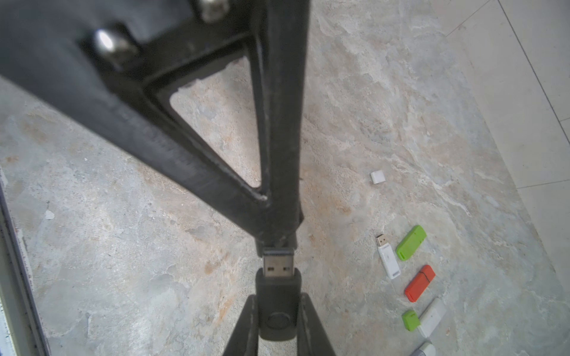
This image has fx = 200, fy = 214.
Tell me whether point 148,311 is closer to the camera than point 212,180. Write 1 for yes and 0 for no.
0
Tell me whether point 142,235 is closer to the camera than point 322,85. Write 1 for yes and 0 for no.
1
Tell me whether point 447,198 is closer to the camera than point 336,258. Write 1 for yes and 0 for no.
0
For the log: distance between point 336,258 and point 447,198 (millimeters)?
234
Let me know the depth of point 314,113. Use millimeters.
293
